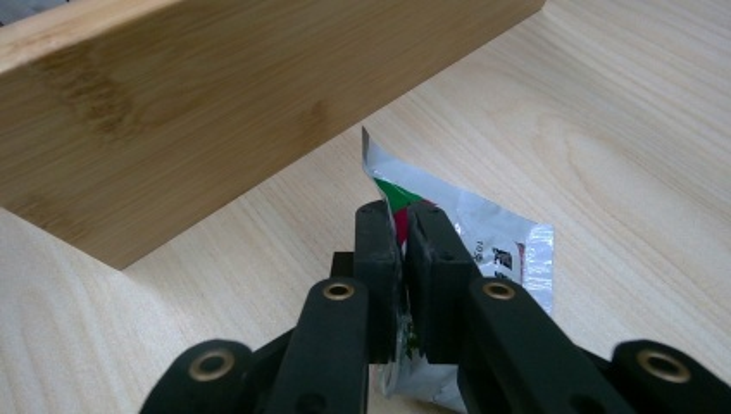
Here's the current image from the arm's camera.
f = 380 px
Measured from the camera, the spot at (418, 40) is 144 mm away.
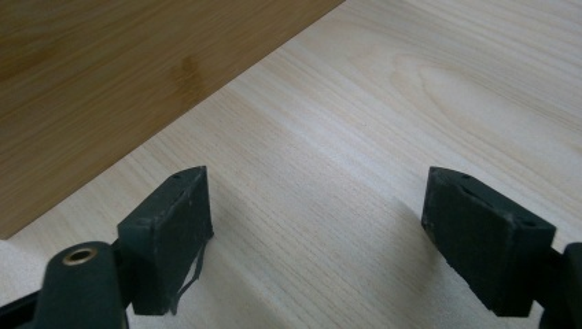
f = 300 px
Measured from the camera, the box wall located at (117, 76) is 95 mm away.
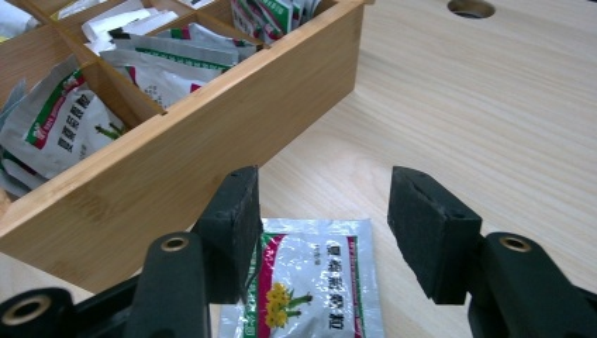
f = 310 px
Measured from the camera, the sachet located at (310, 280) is 158 mm away.
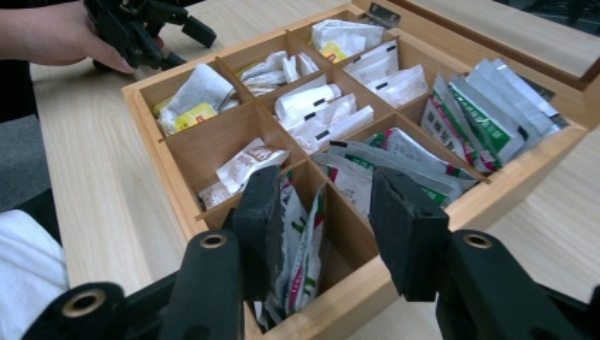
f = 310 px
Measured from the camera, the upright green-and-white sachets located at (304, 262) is 155 mm away.
